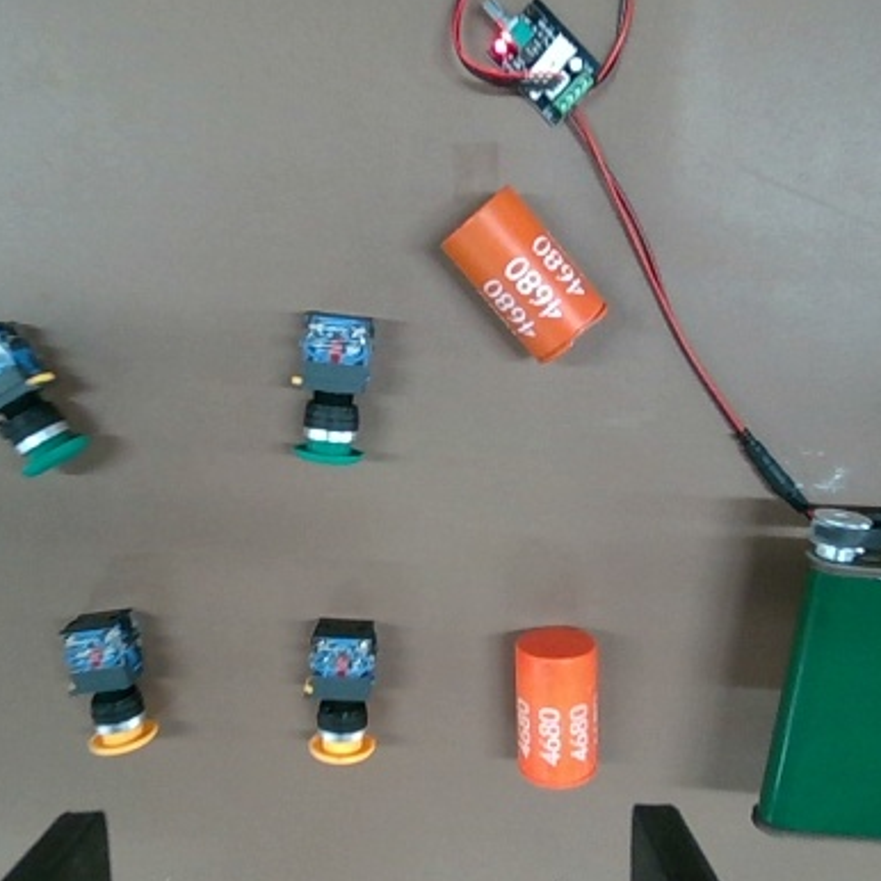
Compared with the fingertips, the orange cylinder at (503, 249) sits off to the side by 1.7 in right.
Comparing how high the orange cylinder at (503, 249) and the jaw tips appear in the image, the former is higher.
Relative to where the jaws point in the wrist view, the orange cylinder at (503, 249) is 6.1 in up.
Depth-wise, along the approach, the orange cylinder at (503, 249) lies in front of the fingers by 10.8 in.
